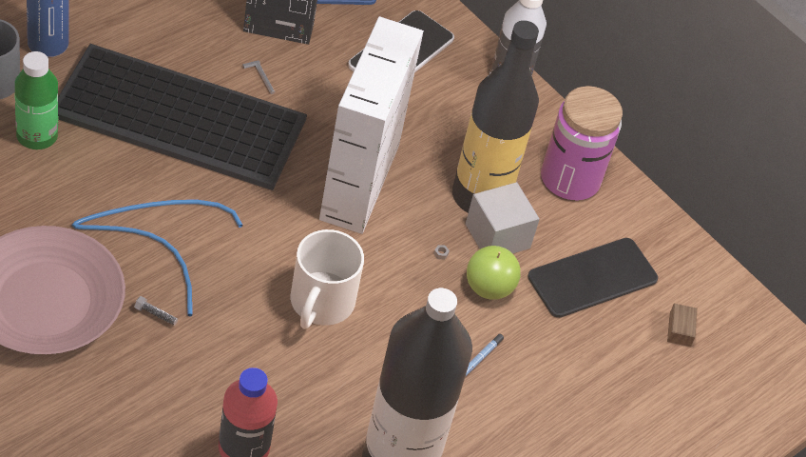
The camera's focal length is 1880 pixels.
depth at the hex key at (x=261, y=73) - 2.48 m
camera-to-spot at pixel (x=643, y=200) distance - 2.44 m
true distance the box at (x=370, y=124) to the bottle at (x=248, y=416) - 0.38 m
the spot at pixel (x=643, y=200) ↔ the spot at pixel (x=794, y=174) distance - 0.24 m
